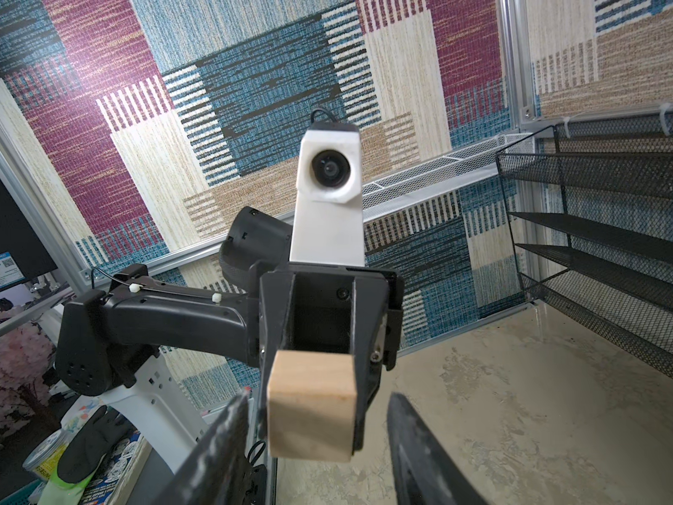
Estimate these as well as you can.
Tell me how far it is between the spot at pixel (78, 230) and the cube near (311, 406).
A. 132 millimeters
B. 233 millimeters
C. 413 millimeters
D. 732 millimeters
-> D
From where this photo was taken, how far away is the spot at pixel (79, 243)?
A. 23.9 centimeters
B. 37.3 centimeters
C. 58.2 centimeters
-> C
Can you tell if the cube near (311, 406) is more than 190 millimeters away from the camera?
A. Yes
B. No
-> B
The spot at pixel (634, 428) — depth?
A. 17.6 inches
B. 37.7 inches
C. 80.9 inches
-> A
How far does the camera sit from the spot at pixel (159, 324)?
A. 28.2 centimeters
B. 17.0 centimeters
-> A
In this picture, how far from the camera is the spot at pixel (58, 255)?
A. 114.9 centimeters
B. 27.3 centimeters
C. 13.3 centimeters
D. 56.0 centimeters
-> D
